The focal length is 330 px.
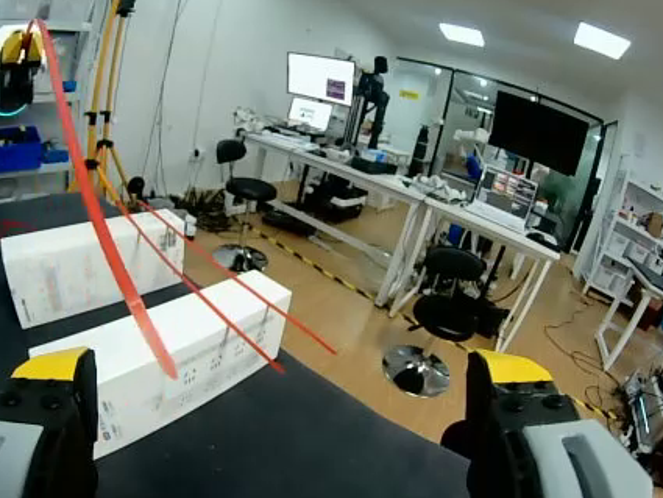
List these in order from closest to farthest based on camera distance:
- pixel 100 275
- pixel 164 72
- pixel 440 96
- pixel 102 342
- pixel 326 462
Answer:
pixel 102 342, pixel 326 462, pixel 100 275, pixel 164 72, pixel 440 96

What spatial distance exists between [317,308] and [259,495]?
1.671 m

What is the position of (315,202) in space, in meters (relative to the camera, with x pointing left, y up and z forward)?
(0.154, 0.467, 3.272)

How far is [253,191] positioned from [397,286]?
109.0 centimetres

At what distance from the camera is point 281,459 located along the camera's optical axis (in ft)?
0.941

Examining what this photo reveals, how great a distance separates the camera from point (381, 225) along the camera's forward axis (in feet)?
11.817

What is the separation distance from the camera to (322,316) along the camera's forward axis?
1.854 meters

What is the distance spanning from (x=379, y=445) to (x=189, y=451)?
206 mm

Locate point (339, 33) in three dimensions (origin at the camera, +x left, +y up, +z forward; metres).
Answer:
(-0.201, 2.912, 3.818)

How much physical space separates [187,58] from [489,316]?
10.299ft

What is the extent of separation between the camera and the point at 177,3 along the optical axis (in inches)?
74.40

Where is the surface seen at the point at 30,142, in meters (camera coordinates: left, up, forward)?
(1.602, 0.532, 1.143)

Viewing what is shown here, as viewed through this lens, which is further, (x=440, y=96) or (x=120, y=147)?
(x=440, y=96)

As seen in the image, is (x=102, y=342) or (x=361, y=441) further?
(x=361, y=441)

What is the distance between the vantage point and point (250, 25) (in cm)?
262.6

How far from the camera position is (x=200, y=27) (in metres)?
2.194

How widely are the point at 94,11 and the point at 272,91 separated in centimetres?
231.7

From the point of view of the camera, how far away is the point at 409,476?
11.61 inches

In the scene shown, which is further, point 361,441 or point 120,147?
point 120,147

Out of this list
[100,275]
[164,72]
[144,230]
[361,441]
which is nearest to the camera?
[361,441]

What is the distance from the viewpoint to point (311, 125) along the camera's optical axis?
2475mm

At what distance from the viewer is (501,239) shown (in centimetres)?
155.9

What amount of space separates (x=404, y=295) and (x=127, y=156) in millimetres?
2396
